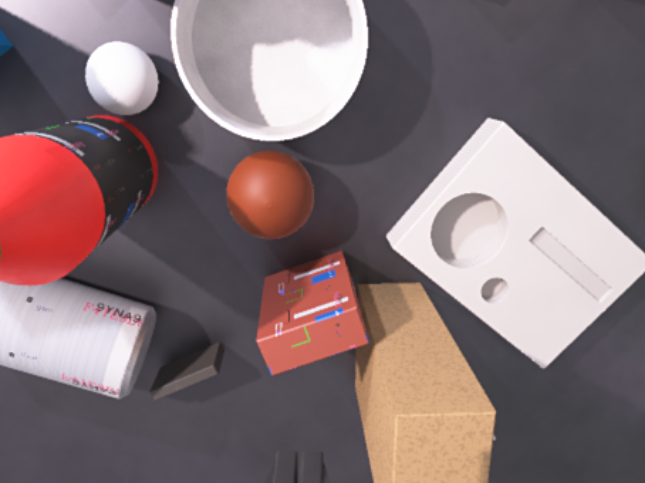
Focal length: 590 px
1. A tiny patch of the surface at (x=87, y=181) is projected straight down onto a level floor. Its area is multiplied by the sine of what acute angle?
0 deg
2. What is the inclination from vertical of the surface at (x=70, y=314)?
41 deg
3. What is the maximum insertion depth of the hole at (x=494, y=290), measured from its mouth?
0.5 inches
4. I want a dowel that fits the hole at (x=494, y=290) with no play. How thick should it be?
0.8 inches
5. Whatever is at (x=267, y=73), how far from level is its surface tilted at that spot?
0 deg
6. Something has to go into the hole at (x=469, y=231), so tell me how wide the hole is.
2.0 inches
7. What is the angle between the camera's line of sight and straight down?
16 deg
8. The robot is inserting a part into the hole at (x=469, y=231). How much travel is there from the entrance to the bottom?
0.8 inches
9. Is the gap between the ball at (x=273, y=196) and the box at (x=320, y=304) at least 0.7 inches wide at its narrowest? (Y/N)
Y
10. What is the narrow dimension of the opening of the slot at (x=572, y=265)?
0.5 inches
